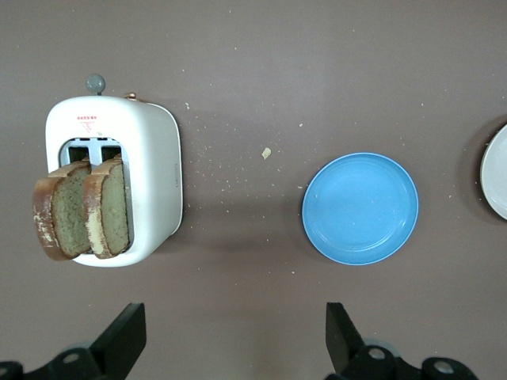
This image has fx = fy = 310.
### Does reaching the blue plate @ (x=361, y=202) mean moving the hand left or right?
Right.

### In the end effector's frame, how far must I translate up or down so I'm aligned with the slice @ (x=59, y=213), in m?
0.026 meters up.

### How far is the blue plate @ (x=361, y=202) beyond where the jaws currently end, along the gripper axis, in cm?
37.6 centimeters.

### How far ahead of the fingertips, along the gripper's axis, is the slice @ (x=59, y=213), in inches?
6.5 inches.

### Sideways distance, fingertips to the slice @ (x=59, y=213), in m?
0.202 meters left.

